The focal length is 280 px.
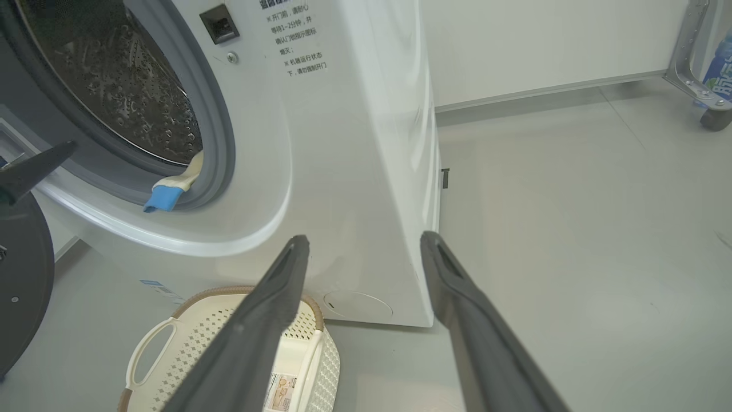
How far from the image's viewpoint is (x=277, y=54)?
17.8 centimetres

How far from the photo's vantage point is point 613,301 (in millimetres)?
398

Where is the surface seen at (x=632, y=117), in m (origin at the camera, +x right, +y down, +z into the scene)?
(0.648, -0.208, 0.637)

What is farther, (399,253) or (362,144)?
(399,253)

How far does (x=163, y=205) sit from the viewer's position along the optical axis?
1.064ft

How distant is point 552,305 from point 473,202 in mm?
253

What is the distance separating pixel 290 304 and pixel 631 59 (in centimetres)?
89.0

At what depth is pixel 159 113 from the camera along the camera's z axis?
0.42 m

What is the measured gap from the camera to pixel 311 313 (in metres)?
0.41

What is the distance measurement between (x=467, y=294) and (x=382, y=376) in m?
0.42

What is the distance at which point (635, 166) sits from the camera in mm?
546

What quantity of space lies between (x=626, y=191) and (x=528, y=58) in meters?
0.36

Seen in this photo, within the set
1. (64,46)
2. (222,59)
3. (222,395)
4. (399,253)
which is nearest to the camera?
(222,395)

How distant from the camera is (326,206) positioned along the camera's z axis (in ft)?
0.89

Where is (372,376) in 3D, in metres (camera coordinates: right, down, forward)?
(0.016, 0.265, 0.427)

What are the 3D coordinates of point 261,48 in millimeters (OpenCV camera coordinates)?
(-71, -110, 195)

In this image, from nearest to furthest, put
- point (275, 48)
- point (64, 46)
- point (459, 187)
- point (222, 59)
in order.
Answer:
1. point (275, 48)
2. point (222, 59)
3. point (64, 46)
4. point (459, 187)

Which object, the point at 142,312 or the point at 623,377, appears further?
the point at 142,312

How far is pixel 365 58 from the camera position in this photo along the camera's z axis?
182mm

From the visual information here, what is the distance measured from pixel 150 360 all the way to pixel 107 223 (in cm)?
23.0

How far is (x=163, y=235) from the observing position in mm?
421

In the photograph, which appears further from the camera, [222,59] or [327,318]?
[327,318]

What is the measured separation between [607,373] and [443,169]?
48.9cm
